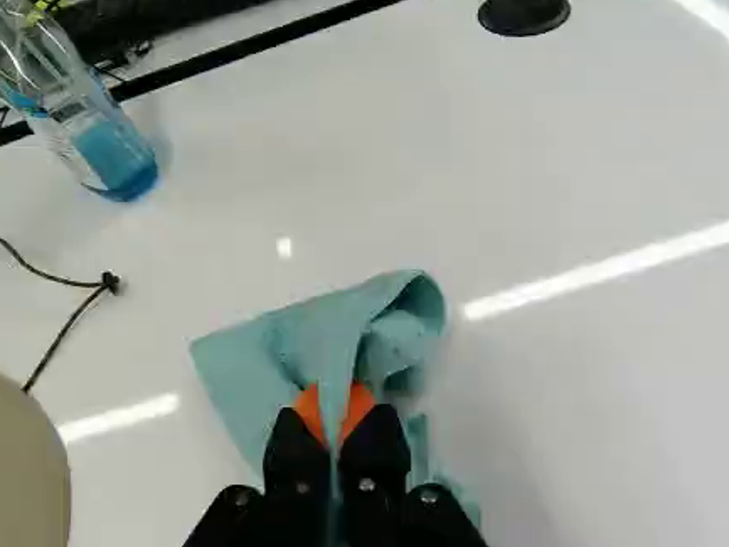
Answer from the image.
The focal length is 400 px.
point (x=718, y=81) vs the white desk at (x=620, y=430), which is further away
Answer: point (x=718, y=81)
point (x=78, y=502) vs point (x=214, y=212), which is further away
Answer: point (x=214, y=212)
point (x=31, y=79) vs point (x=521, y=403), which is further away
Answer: point (x=31, y=79)
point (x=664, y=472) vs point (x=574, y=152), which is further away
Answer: point (x=574, y=152)
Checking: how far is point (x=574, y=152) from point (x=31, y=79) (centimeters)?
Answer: 41.9 cm
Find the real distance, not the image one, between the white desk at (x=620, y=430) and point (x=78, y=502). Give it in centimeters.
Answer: 33.1 cm
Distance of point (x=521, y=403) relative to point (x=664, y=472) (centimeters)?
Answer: 7.6 cm
